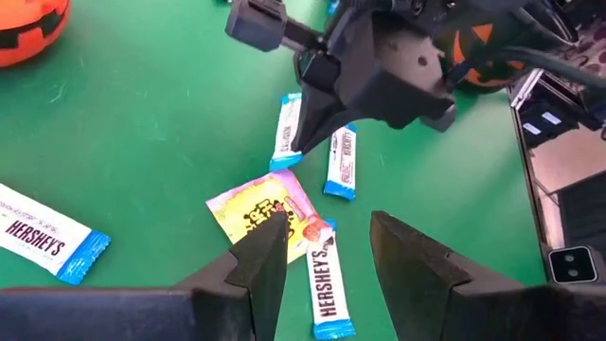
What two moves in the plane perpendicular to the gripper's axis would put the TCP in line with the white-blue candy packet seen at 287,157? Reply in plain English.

It's 2.7 cm left and 2.7 cm down.

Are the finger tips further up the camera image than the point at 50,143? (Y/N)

N.

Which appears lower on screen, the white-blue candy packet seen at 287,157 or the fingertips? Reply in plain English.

In the photo, the fingertips appear lower than the white-blue candy packet seen at 287,157.

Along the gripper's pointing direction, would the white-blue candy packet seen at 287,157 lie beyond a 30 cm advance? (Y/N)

N.

